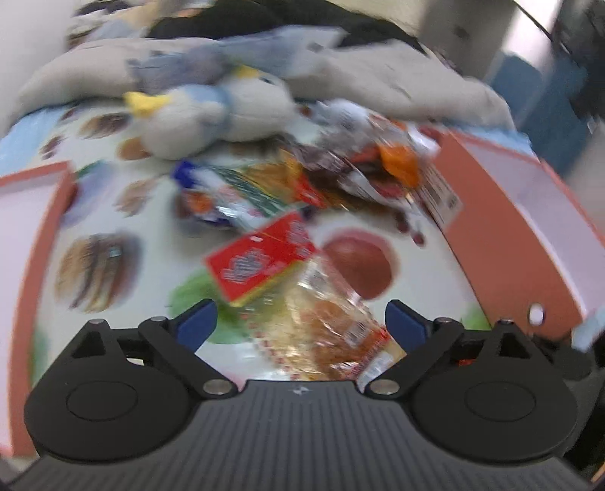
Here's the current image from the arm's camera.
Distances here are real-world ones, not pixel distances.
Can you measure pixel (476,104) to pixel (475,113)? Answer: Straight line: 3.1 cm.
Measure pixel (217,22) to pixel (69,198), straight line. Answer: approx 54.5 cm
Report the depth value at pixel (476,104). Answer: That's 64.5 cm.
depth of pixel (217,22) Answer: Approximately 52.2 cm.
